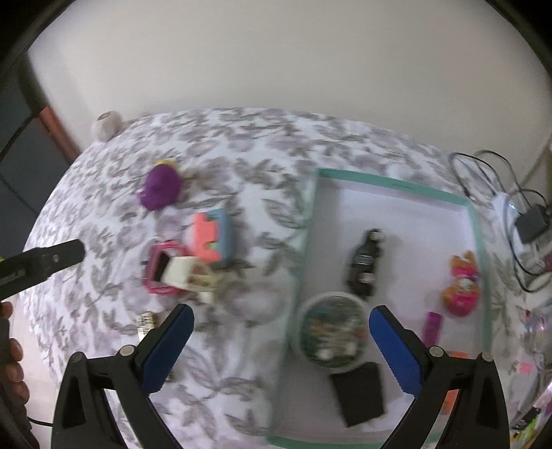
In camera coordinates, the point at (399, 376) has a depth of 0.067 m.
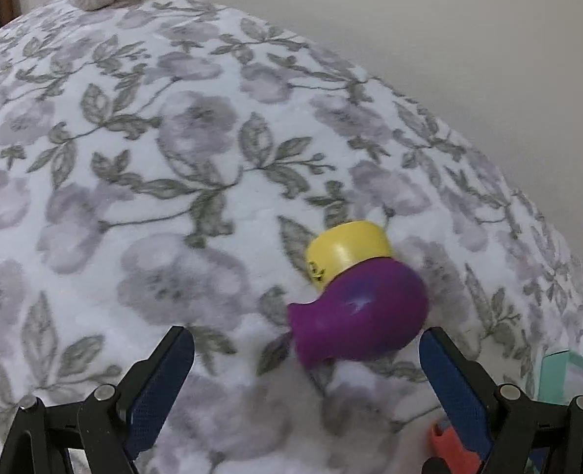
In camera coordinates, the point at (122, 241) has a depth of 0.155 m.
